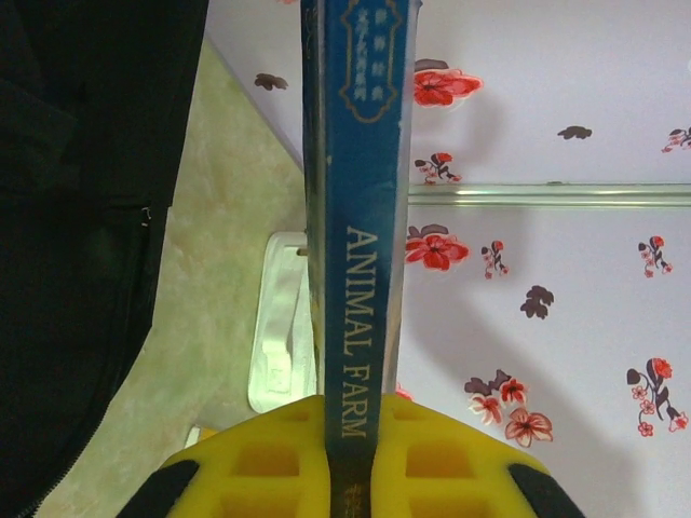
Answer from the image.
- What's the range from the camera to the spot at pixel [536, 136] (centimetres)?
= 59.2
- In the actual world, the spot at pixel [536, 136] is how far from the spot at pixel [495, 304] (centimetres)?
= 28.0
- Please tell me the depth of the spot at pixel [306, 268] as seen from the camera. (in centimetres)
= 55.9
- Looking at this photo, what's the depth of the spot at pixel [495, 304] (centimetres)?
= 71.7
